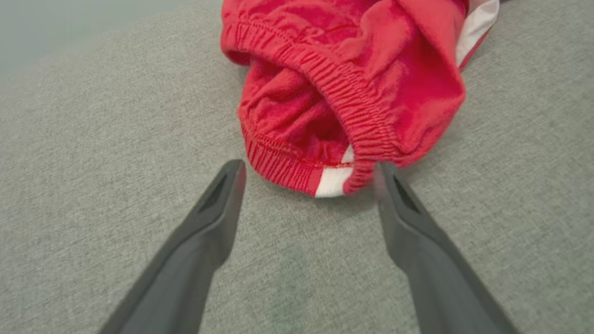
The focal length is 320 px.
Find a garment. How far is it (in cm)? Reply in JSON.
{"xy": [359, 18], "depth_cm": 17.7}
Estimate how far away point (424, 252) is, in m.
0.076
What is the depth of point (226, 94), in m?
0.207
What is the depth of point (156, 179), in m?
0.172
